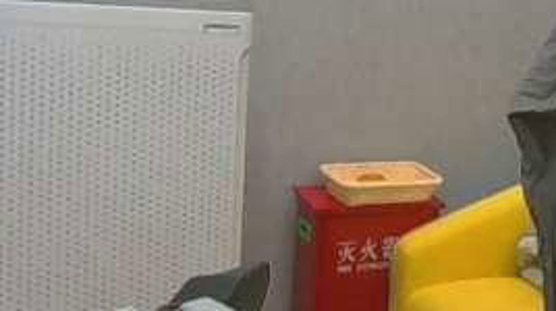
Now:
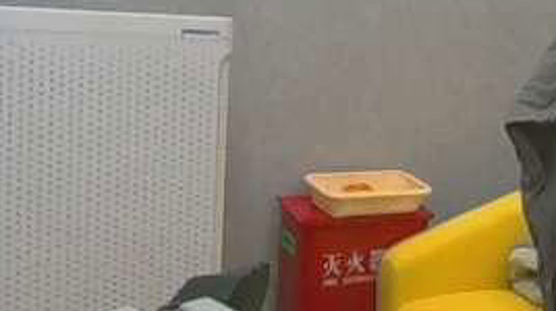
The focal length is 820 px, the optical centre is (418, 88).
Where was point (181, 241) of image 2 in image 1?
[203, 227]
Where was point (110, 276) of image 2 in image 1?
[136, 260]
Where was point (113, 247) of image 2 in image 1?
[138, 232]
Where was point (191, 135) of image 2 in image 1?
[213, 125]
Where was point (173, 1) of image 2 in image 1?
out of view
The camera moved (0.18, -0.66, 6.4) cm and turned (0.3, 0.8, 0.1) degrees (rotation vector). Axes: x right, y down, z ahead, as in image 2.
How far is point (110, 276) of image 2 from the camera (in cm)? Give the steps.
In image 1: (136, 260)
Lens distortion: small
Without the rotation = (136, 260) rotated by (-0.3, -0.8, -0.1) degrees = (123, 266)
Parallax in x = 123 - 110 = 13 px
Pixels from centre = 123 - 418 = -295 px
Depth = (focal length * move right - pixels from centre * move ahead) / parallax = (820 * 0.18 - (-295) * 6.4) / 13 = (147.6 - (-1888)) / 13 = 2035.6 / 13 = 156.6 cm
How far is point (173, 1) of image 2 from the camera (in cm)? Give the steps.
In image 1: out of view, so can't triangulate
Depth by eye ≈ 197.0 cm
